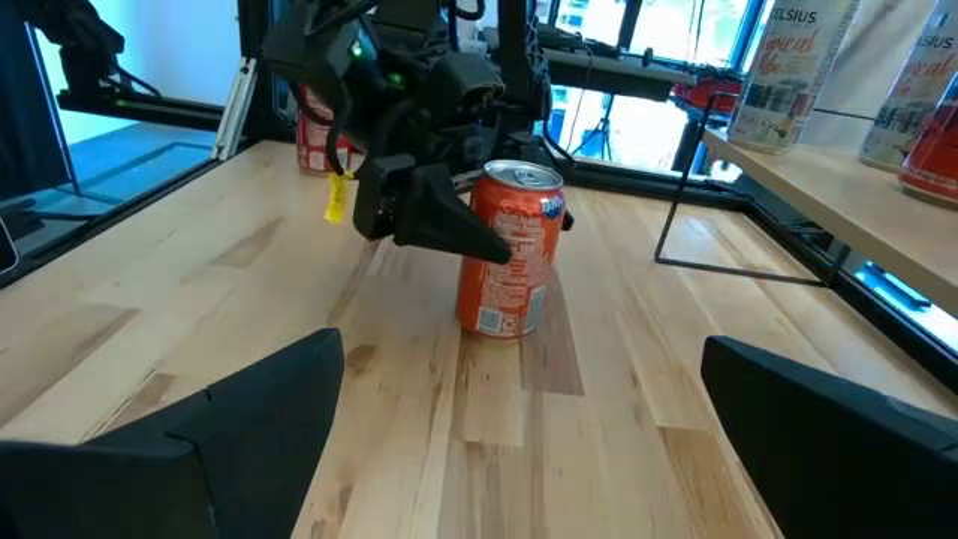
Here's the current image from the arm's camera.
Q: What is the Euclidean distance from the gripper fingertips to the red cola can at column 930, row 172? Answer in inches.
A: ~14.7 in.
